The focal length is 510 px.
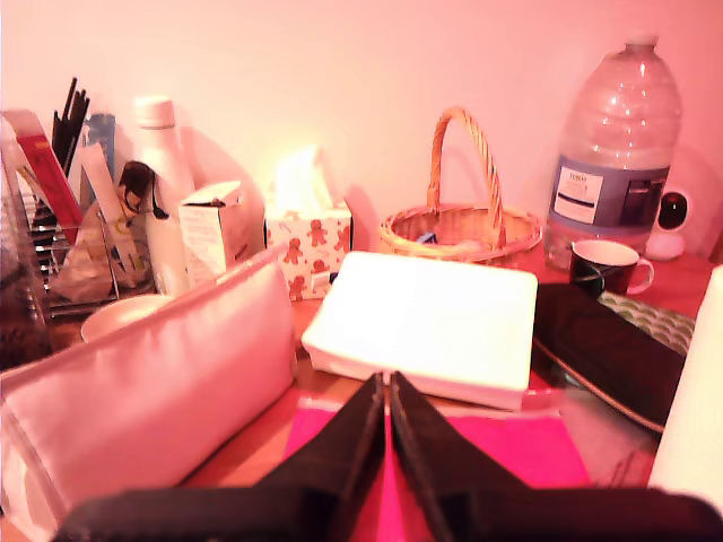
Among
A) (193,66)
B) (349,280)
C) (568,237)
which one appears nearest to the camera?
(349,280)

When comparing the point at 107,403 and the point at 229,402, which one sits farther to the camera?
the point at 229,402

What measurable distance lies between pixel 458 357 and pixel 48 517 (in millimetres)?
339

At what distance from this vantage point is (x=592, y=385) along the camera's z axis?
0.509 m

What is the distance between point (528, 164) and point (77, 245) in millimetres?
646

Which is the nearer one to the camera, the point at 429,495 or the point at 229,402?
the point at 429,495

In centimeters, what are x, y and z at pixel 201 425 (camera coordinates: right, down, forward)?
(-13.7, 12.1, 42.0)

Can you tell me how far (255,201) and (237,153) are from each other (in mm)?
72

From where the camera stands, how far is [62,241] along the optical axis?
593mm

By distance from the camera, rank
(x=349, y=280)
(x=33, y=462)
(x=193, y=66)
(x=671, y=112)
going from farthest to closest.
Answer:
(x=671, y=112) > (x=193, y=66) > (x=349, y=280) > (x=33, y=462)

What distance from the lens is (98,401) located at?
0.352 metres

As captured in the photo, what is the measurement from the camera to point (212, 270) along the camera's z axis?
641 millimetres

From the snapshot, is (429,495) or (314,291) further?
(314,291)

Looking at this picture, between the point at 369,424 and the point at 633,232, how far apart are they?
0.768 meters

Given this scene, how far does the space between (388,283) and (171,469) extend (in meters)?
0.280

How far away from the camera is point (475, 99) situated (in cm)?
74.6

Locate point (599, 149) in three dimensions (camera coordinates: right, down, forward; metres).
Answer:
(0.324, -0.180, 0.723)

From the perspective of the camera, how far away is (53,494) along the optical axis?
32.5 centimetres

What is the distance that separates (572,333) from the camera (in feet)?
1.793

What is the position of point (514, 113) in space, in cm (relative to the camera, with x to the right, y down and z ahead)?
(21.8, -24.6, 76.9)

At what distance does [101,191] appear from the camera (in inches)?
23.31

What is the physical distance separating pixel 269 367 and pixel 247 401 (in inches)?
1.50

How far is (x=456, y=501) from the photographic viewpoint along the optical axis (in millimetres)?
66
